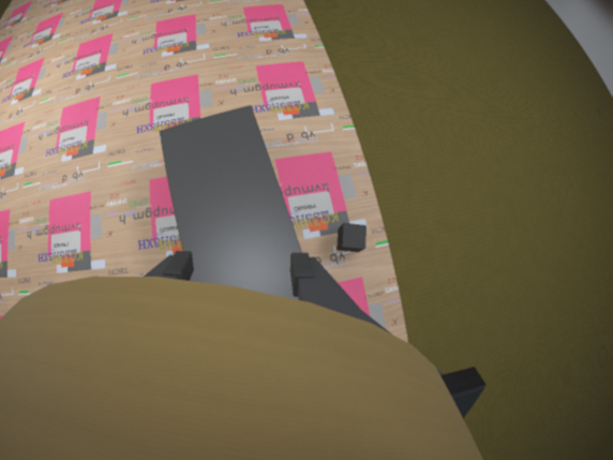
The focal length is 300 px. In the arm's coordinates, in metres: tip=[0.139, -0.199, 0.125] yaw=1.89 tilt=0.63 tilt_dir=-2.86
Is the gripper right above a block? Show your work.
Block: pixel (352, 237)
Going straight down, the gripper lands at: (253, 283)
Offset right in the picture ~ 0.112 m
Offset up in the picture ~ 0.053 m
Picture right, in the arm's axes = (cos(yaw), sin(yaw)) = (cos(1.89), sin(1.89)) = (-0.314, 0.949)
Picture up, in the arm's axes = (-sin(yaw), cos(yaw)) = (-0.949, -0.314)
Move = offset right * picture right + offset up * picture up = 0.112 * (-0.314, 0.949) + 0.053 * (-0.949, -0.314) = (-0.085, 0.090) m
New position = tip + move = (0.139, -0.199) + (-0.085, 0.090) = (0.054, -0.109) m
Distance to move = sqrt((-0.085)**2 + 0.090**2) = 0.124 m
Lined up (within 0.02 m)? 0.124 >= 0.02, so no
